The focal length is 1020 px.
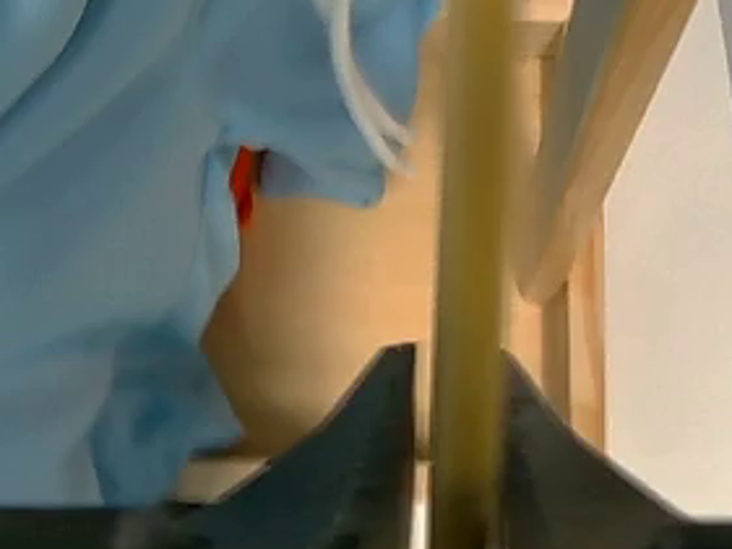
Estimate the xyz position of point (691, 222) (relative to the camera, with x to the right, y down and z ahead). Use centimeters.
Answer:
(16.4, -2.6, 50.2)

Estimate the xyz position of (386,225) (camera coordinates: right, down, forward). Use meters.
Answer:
(0.011, -0.025, 0.504)

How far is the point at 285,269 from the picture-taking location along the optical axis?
50.1cm

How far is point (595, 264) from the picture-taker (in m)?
0.46

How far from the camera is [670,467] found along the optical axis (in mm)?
483

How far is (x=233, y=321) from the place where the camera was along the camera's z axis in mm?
495

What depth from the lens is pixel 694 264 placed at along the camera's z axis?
0.50 m

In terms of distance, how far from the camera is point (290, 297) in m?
0.50

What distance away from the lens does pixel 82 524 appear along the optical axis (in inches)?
1.63

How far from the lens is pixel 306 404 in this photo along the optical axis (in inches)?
18.96

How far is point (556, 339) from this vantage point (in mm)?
476
